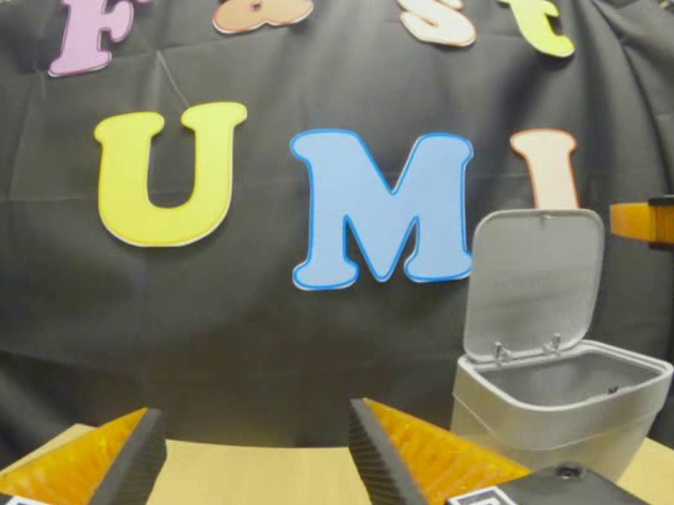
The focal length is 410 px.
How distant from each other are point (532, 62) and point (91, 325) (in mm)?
1132

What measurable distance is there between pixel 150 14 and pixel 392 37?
0.524m

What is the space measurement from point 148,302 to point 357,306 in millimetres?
380

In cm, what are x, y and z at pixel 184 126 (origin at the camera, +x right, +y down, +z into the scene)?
(-27.7, -26.9, 67.8)

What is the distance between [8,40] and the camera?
62.4cm

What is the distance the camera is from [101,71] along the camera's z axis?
2.145ft

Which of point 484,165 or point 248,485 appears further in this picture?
point 484,165

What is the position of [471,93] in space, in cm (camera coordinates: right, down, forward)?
(29.0, -35.1, 73.0)

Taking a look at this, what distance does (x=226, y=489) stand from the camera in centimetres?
54.0

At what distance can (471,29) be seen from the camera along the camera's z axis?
2.420ft

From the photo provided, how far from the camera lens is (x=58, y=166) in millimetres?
646

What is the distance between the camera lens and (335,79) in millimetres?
700

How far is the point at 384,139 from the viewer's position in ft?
2.341

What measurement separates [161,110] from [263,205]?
0.297 meters

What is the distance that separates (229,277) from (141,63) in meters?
0.530

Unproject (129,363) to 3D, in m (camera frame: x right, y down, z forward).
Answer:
(-0.385, 0.250, 0.669)

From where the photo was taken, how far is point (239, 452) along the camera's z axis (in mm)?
674

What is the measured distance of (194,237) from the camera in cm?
68.1

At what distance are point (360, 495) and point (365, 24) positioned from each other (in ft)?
3.204
